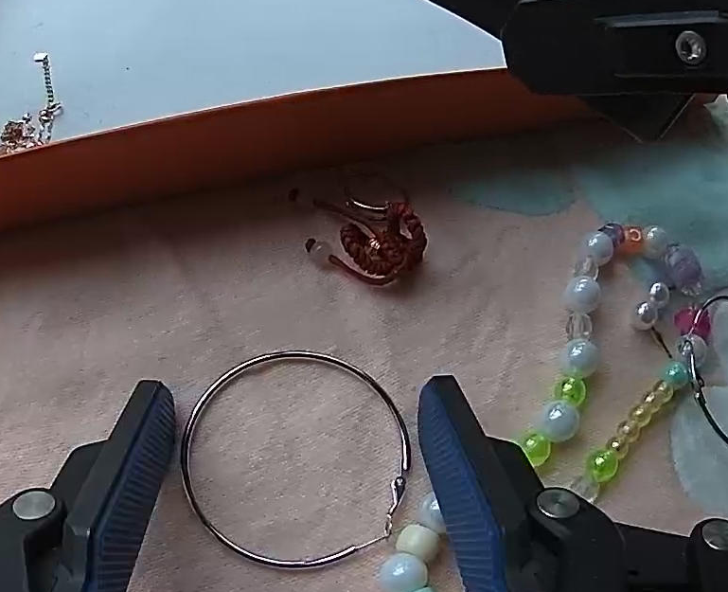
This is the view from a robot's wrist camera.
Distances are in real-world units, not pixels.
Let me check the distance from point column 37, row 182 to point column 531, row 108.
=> 141 mm
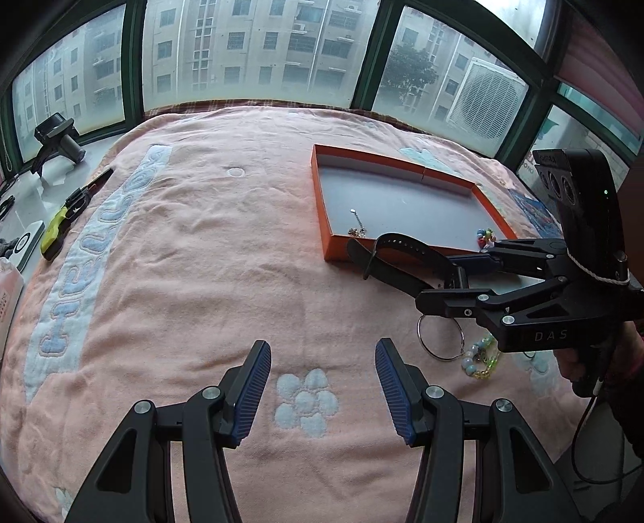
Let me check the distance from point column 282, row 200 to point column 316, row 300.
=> 131 mm
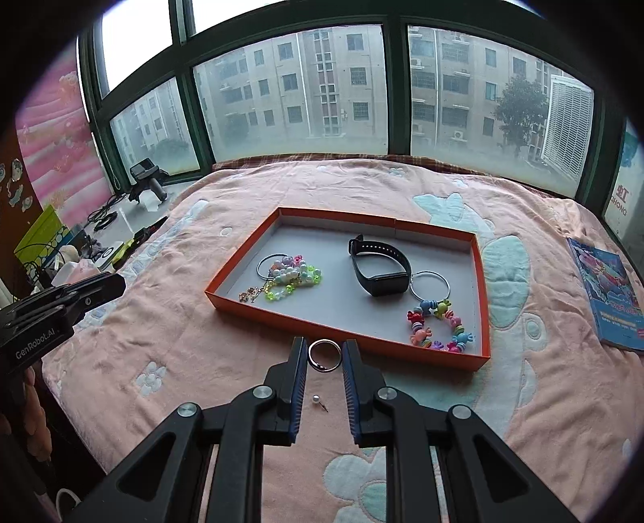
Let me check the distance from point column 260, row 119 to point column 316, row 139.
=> 180 mm
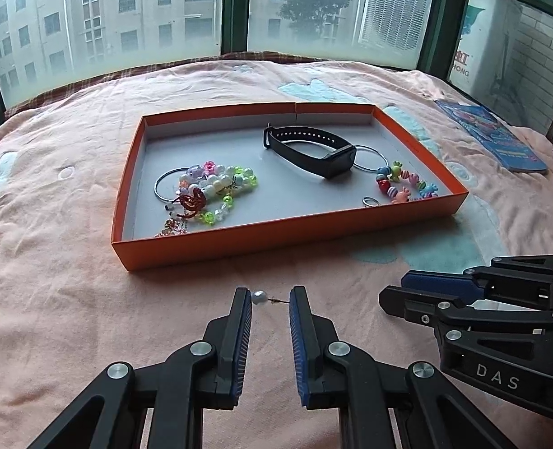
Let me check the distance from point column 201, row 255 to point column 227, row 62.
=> 475 mm
